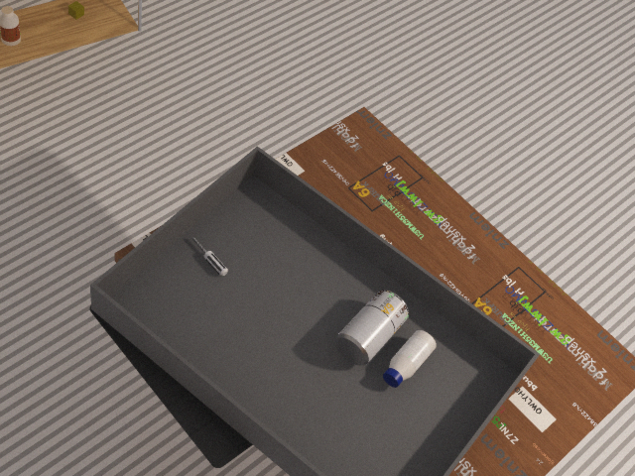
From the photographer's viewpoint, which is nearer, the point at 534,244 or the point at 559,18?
the point at 534,244

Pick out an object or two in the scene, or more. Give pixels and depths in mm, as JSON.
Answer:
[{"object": "can", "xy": [372, 327], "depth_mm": 1526}, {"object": "bottle", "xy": [409, 358], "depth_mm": 1531}]

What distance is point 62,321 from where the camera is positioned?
2.22 metres

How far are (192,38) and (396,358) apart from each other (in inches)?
61.71

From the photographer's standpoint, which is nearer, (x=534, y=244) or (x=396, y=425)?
(x=396, y=425)

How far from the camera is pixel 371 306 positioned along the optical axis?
1554 millimetres

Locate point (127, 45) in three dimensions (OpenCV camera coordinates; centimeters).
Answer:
(-54.4, -55.3, 274.5)

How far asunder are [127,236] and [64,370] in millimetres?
389

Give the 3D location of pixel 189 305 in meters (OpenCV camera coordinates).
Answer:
(-0.210, 0.111, 1.569)

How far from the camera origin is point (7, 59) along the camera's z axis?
2.63 m

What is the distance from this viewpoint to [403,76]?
9.366ft

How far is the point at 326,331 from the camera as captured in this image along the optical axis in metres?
1.58

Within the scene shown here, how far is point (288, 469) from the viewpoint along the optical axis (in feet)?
4.67

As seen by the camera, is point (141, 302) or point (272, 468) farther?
point (272, 468)

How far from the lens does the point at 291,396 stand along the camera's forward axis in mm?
1507

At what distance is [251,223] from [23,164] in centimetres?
101.2

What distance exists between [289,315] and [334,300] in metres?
0.09

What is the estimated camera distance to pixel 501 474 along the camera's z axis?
1.49m
